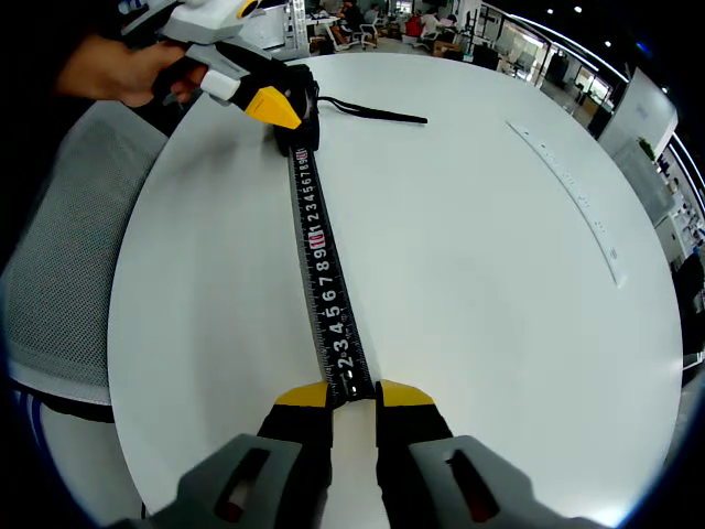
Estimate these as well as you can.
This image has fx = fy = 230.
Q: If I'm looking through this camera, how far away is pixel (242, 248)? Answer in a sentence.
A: Measured from the camera, pixel (242, 248) is 6.5 in away.
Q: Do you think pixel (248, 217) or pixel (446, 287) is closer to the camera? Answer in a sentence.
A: Comparing pixel (248, 217) and pixel (446, 287), the smaller distance from the camera belongs to pixel (446, 287).
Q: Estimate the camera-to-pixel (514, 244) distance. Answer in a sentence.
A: Relative to the camera, pixel (514, 244) sits at a depth of 6.7 in.
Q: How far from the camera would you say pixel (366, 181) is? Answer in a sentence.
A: From where the picture was taken, pixel (366, 181) is about 7.6 in away.
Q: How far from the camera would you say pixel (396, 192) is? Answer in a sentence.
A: The camera sees pixel (396, 192) at a depth of 7.4 in.
